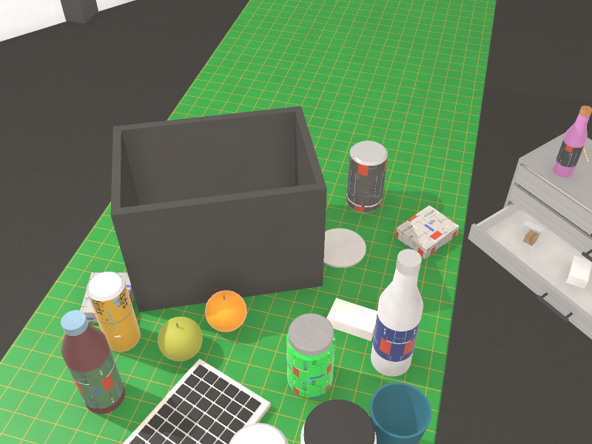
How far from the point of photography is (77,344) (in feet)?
2.673

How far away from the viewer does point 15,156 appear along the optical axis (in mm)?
2687

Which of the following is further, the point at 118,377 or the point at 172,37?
the point at 172,37

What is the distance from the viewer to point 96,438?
893 mm

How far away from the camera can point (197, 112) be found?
4.640 feet

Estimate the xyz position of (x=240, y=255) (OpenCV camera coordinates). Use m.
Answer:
(-0.085, 0.051, 0.988)

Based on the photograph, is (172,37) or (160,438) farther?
(172,37)

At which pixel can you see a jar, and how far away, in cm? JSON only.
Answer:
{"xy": [310, 355], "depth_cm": 85.4}

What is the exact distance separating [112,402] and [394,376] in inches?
15.99

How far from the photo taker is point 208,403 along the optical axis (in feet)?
2.988

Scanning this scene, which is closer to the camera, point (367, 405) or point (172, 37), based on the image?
point (367, 405)

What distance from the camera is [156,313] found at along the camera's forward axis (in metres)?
1.040

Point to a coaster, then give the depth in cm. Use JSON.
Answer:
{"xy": [343, 248], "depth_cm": 113.1}

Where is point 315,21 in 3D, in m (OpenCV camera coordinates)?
(0.051, -0.518, 1.685)

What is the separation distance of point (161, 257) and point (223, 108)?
55.4cm

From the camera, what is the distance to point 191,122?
40.46 inches

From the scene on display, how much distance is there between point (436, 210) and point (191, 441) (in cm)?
58.2

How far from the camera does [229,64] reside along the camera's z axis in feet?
5.069

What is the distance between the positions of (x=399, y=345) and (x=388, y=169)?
47.0cm
